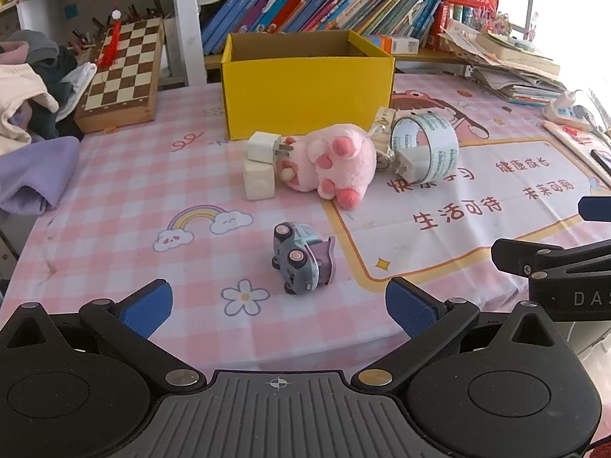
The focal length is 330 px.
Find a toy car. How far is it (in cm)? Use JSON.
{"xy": [301, 265], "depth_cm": 24.4}
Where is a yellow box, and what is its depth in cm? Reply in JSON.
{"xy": [308, 91], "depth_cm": 42.6}
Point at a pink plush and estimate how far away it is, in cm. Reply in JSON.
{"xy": [331, 161], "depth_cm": 32.5}
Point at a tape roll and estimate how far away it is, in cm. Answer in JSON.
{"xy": [426, 149], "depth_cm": 32.8}
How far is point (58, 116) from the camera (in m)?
0.465
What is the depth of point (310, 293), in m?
0.268
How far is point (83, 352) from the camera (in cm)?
6.1
